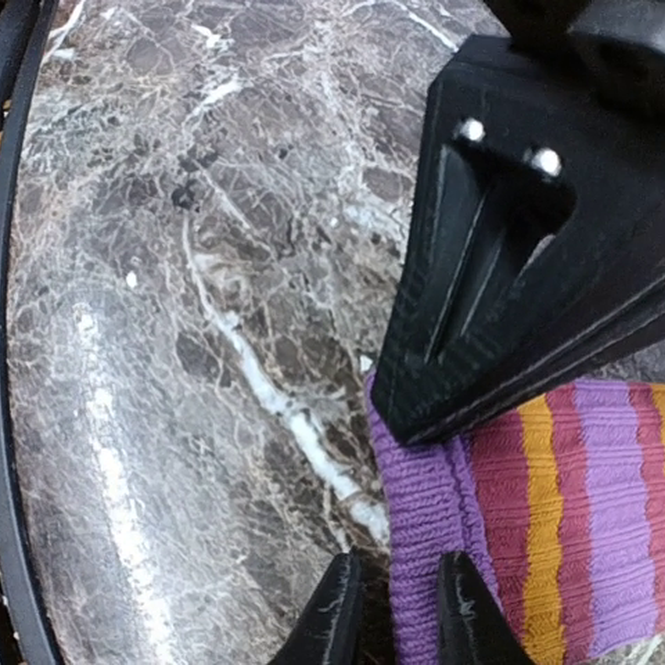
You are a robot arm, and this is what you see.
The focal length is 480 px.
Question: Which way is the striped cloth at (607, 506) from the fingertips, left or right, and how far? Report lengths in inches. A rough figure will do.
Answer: right by 2

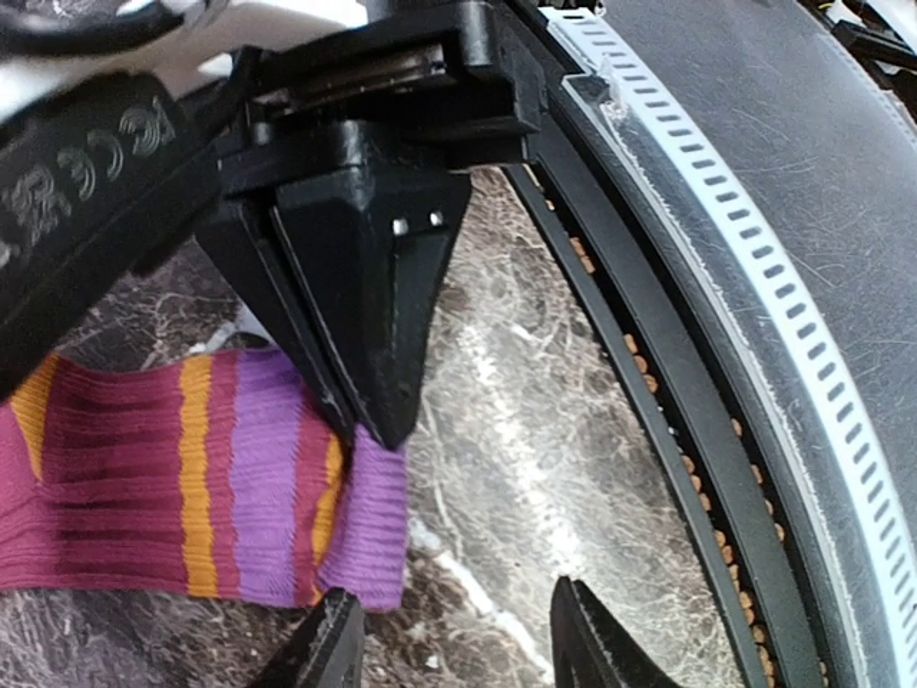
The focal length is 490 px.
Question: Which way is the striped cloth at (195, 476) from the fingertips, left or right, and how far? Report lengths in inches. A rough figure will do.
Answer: left by 3

